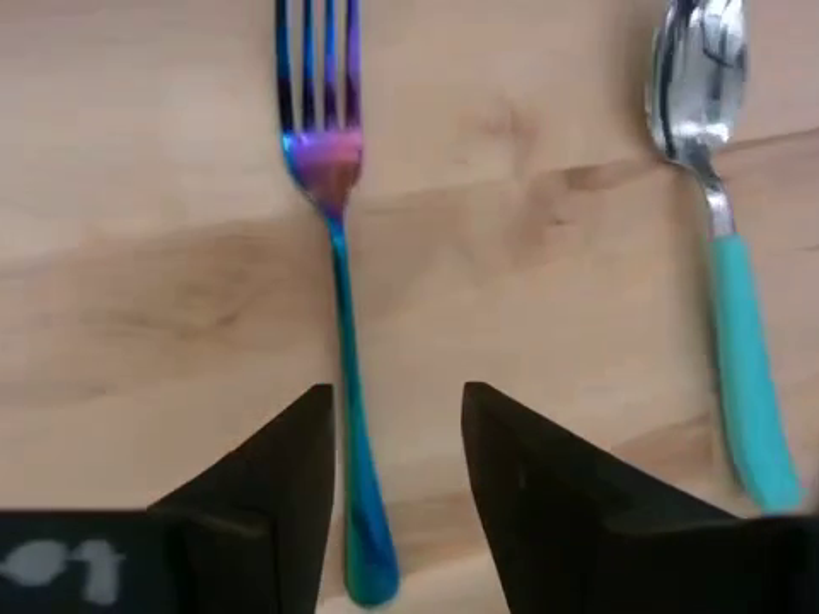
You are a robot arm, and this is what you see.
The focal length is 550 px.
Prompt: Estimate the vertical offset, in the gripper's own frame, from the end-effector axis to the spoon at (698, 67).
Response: The up/down move of the end effector in its own frame that lines it up with the spoon at (698, 67) is 6.9 cm up.

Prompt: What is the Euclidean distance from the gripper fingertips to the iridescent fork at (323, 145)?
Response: About 9.0 cm from the iridescent fork at (323, 145).

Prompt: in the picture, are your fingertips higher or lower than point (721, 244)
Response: The fingertips are lower in the picture.

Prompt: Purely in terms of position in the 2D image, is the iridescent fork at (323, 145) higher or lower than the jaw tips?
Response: In the 2D image, the iridescent fork at (323, 145) appears higher than the jaw tips.

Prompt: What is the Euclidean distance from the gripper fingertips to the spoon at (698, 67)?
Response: About 14.9 cm from the spoon at (698, 67).

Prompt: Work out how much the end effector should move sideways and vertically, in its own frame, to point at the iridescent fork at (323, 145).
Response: Shift 2.0 cm to the left and 4.6 cm up.

